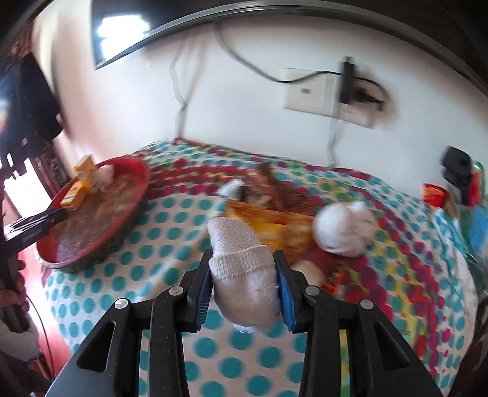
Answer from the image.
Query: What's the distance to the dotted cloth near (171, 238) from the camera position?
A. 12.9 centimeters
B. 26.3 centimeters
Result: B
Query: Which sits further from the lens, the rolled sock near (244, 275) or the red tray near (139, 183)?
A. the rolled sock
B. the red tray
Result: B
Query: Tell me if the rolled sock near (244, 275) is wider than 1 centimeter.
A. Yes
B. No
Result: A
